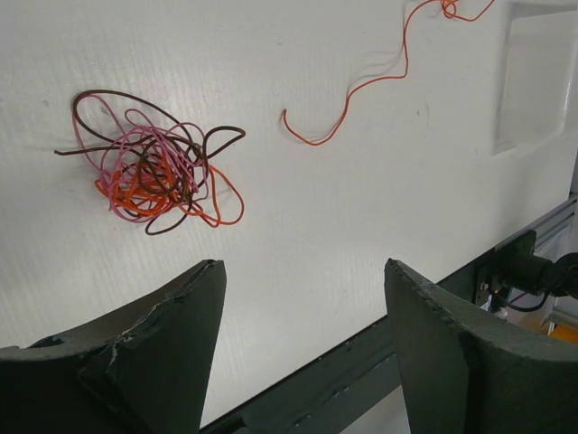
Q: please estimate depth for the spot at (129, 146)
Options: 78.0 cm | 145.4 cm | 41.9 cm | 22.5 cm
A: 22.5 cm
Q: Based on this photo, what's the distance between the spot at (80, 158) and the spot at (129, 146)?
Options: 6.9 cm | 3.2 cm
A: 3.2 cm
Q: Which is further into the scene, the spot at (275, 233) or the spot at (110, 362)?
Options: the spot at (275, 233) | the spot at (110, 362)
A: the spot at (275, 233)
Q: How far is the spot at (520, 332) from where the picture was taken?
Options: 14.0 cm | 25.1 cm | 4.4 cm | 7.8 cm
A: 7.8 cm
